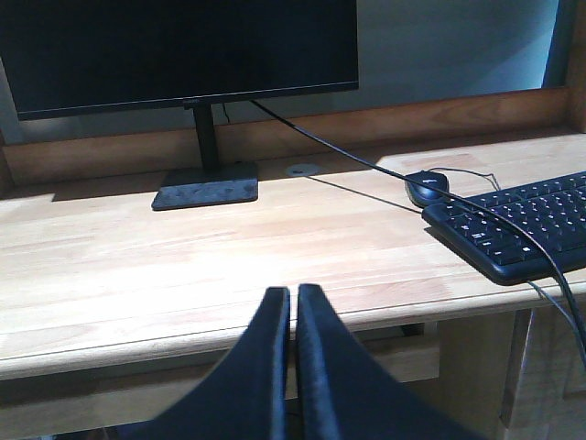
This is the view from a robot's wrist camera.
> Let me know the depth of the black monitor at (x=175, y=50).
68.8 centimeters
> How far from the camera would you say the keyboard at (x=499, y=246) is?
50.9 centimeters
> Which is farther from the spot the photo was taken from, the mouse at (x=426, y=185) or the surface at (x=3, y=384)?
the mouse at (x=426, y=185)
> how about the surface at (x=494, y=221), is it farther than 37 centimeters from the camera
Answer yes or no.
yes
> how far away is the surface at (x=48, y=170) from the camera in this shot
88.8 centimeters
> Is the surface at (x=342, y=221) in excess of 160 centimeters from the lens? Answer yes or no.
no
